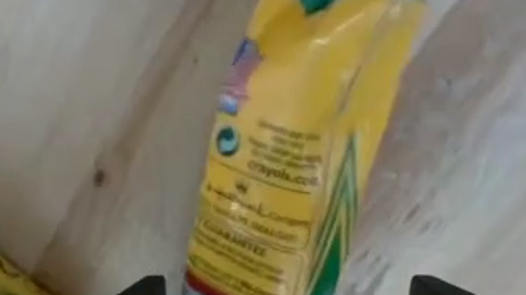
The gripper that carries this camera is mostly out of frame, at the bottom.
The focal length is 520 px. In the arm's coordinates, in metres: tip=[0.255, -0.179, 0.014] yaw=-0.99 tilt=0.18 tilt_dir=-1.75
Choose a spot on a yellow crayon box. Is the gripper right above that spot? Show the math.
Yellow crayon box: pixel (282, 214)
Spot straight below the gripper: (286, 293)
Offset right in the picture ~ -0.003 m
Offset up in the picture ~ 0.022 m
Picture right, in the arm's axes = (cos(yaw), sin(yaw)) = (cos(-0.99), sin(-0.99)) = (0.549, -0.836)
Picture up, in the arm's axes = (-sin(yaw), cos(yaw)) = (0.836, 0.549)
Move = offset right * picture right + offset up * picture up = -0.003 * (0.549, -0.836) + 0.022 * (0.836, 0.549) = (0.017, 0.015) m
Target = tip + move = (0.255, -0.179) + (0.017, 0.015) = (0.272, -0.164) m
Distance to move = sqrt(0.017**2 + 0.015**2) = 0.023 m
Lined up (within 0.02 m)? 0.023 >= 0.02, so no
